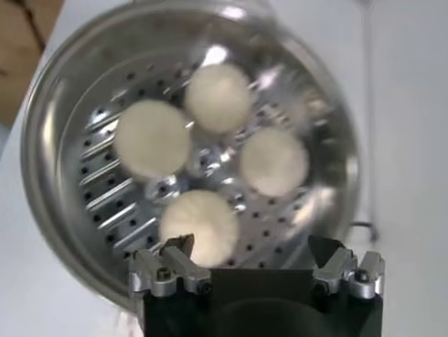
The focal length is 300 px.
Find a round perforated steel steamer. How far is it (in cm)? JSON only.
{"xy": [130, 59], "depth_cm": 32.7}
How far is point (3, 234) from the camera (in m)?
0.38
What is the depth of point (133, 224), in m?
0.29
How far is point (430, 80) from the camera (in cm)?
54.8
